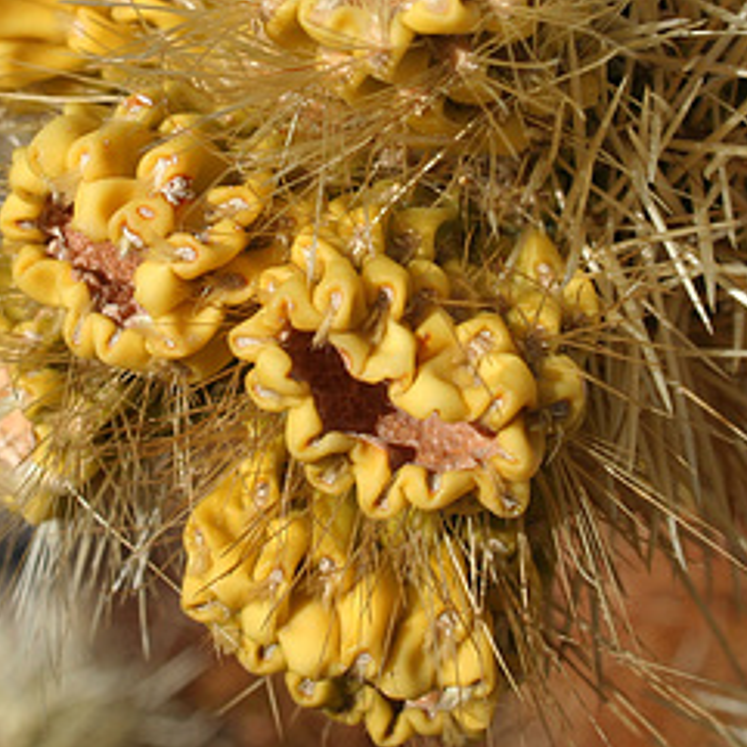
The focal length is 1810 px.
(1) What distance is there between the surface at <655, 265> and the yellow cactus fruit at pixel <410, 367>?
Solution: 2.3 centimeters
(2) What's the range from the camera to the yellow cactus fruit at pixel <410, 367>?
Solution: 11.8 centimeters
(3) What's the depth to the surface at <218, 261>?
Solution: 12.4 centimeters
